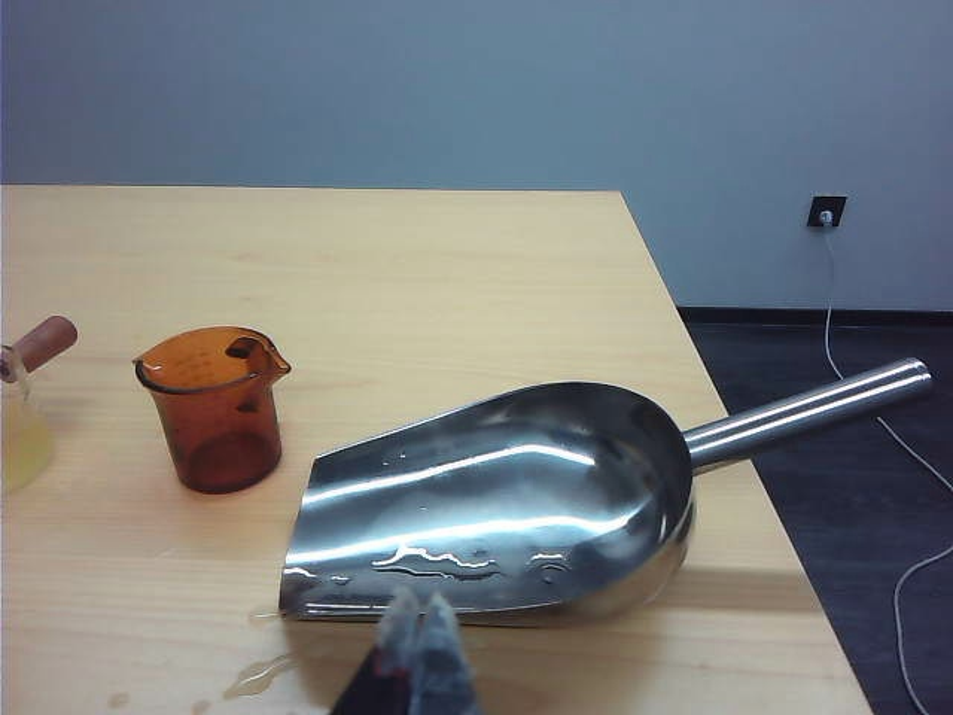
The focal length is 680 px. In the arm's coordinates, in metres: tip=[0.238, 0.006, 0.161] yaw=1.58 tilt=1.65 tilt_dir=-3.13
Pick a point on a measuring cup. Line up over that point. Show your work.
Measuring cup: at (210, 432)
Where the gripper would land: below the picture
Offset right in the picture ≈ -0.117 m
Offset up in the picture ≈ 0.185 m
Picture right, in the arm's axes = (cos(yaw), sin(yaw)) = (cos(1.58), sin(1.58)) = (-0.009, 1.000)
Picture up, in the arm's axes = (-sin(yaw), cos(yaw)) = (-1.000, -0.009)
Move = offset right × picture right + offset up × picture up = -0.117 × (-0.009, 1.000) + 0.185 × (-1.000, -0.009) = (-0.184, -0.119) m
New position = tip + move = (0.238, 0.006) + (-0.184, -0.119) = (0.054, -0.113) m
Length of the move = √((-0.184)² + (-0.119)²) = 0.219 m
Lined up before moving (within 0.02 m)? 0.219 ≥ 0.02, so no
